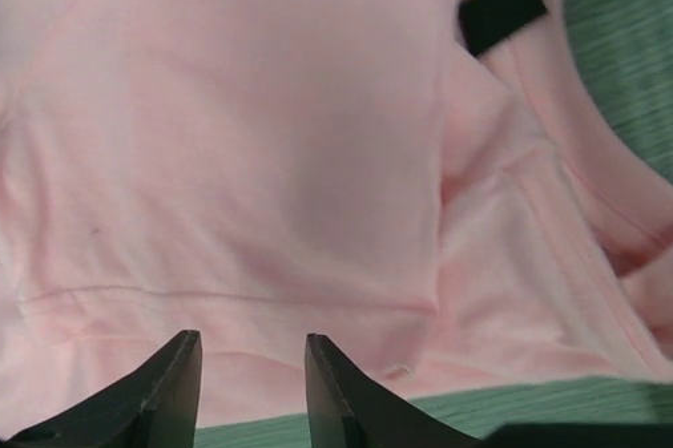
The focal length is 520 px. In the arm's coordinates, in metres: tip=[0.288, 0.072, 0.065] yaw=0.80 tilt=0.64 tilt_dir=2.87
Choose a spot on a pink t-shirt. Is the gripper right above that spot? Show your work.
Pink t-shirt: at (256, 157)
Going straight down, the gripper lands at: (299, 291)
Gap right in the picture ≈ -0.017 m
Gap up in the picture ≈ 0.048 m
Picture right, in the arm's axes = (cos(yaw), sin(yaw)) = (cos(0.80), sin(0.80)) = (0.697, 0.717)
Picture up, in the arm's axes = (-sin(yaw), cos(yaw)) = (-0.717, 0.697)
Move = gap right * picture right + gap up * picture up = -0.017 * (0.697, 0.717) + 0.048 * (-0.717, 0.697) = (-0.046, 0.021) m
New position = tip + move = (0.288, 0.072) + (-0.046, 0.021) = (0.242, 0.093) m
Length of the move = sqrt((-0.046)^2 + 0.021^2) = 0.051 m
Lined up (within 0.02 m)? 0.051 >= 0.02, so no
